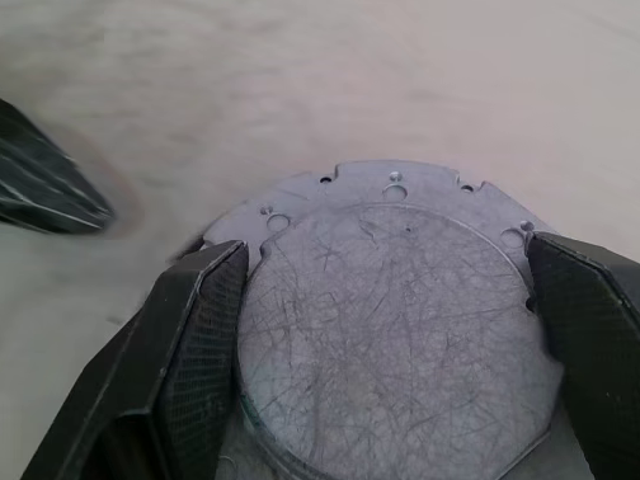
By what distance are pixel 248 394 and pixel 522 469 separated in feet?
0.146

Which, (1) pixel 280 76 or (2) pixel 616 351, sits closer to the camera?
(2) pixel 616 351

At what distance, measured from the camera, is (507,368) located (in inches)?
3.30

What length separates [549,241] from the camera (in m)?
0.091

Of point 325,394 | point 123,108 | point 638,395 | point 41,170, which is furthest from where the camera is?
point 123,108

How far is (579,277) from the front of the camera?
3.06 inches

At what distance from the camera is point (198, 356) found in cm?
7.2

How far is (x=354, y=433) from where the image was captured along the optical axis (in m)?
0.079

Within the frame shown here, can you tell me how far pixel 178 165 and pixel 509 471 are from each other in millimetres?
144

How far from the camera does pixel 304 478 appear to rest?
7.8cm

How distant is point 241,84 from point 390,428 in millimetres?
163

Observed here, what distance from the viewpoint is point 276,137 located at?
7.40 inches

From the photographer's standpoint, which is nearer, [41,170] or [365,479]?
[365,479]

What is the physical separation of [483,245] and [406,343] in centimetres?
2.7

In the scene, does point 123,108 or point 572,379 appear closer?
point 572,379

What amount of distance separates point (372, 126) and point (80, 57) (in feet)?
0.420

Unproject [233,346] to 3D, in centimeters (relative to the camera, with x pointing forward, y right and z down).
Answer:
(9.0, -1.5, 1.9)

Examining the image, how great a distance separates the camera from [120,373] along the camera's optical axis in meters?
0.063

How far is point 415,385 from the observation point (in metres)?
0.083

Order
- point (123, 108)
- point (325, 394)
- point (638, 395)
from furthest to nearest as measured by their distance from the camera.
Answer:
point (123, 108) → point (325, 394) → point (638, 395)

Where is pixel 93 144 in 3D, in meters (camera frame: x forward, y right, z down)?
(0.185, -0.083, -0.035)

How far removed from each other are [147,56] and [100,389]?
0.186 meters

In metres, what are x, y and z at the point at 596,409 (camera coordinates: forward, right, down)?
(0.072, 0.040, 0.025)
